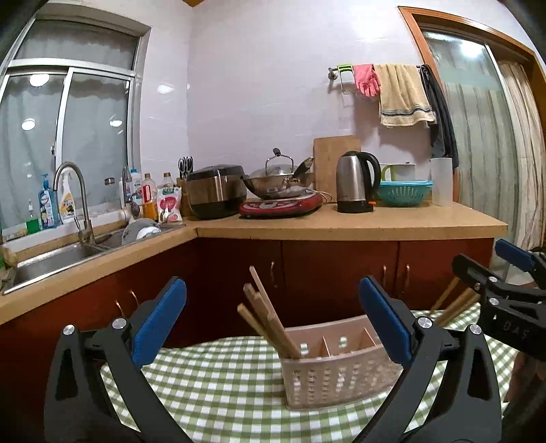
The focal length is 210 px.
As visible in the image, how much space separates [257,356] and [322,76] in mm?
1295

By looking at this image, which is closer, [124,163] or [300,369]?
[300,369]

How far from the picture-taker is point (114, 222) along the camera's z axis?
90.5cm

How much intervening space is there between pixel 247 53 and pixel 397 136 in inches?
43.56

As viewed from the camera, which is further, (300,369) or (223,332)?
(223,332)

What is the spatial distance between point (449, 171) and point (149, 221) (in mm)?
1281

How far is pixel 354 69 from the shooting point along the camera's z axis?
32.15 inches

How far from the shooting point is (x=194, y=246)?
783mm

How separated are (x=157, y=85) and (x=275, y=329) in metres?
1.632

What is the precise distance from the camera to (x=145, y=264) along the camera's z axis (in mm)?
567

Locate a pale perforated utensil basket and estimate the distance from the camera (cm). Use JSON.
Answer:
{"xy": [336, 371], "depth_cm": 19.4}

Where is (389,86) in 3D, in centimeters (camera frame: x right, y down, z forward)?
(57.9, -66.7, 77.6)

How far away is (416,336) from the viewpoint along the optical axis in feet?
0.198

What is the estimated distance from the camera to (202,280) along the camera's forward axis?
0.814 metres

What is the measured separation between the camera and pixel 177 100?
129.1 centimetres

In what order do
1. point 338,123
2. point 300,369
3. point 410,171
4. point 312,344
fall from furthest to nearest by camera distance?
1. point 338,123
2. point 410,171
3. point 312,344
4. point 300,369

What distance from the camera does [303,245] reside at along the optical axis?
62.8 cm

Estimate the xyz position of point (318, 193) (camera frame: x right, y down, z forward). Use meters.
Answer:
(0.212, -0.125, 0.966)
